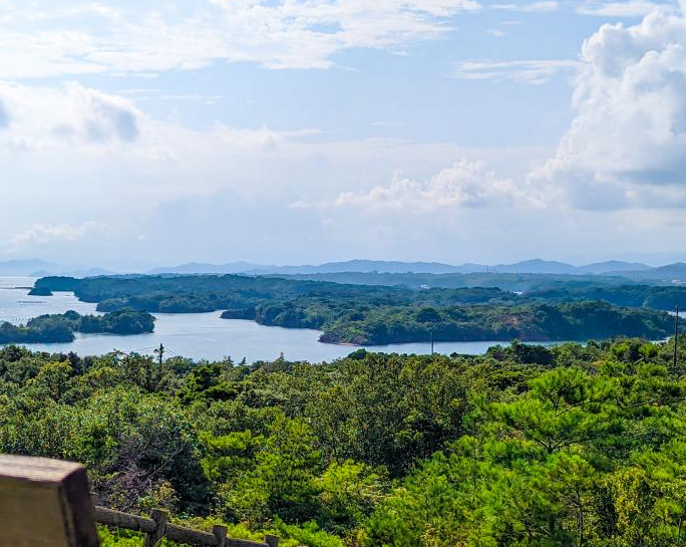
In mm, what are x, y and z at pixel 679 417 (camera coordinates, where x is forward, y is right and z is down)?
(29292, 9834, 4267)

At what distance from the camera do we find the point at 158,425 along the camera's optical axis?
2531 cm

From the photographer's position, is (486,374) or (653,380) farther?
(486,374)

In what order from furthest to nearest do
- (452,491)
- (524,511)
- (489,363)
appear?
(489,363)
(452,491)
(524,511)

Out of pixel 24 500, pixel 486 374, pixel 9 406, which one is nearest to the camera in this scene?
pixel 24 500

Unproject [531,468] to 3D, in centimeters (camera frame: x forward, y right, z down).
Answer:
(2265, 431, 451)

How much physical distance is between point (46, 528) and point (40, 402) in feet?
121

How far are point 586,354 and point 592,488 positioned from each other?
45.6 meters

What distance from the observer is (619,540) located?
21.3 m

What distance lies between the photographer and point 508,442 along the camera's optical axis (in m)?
25.0

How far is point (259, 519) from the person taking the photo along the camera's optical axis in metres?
24.5

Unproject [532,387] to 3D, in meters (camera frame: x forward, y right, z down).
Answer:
(26.29, 4.99, 3.08)

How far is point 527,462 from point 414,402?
1781cm

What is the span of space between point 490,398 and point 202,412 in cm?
979

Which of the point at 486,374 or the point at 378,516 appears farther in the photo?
the point at 486,374

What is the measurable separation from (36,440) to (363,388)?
1925 cm

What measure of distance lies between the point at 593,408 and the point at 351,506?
7.13 m

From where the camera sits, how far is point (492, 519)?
69.4 feet

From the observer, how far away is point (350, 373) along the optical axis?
48.8 metres

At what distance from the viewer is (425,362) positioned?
4635cm

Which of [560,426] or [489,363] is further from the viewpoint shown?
[489,363]

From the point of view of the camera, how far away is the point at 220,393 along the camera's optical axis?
133 ft

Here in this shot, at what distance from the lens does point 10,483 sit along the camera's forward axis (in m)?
0.97
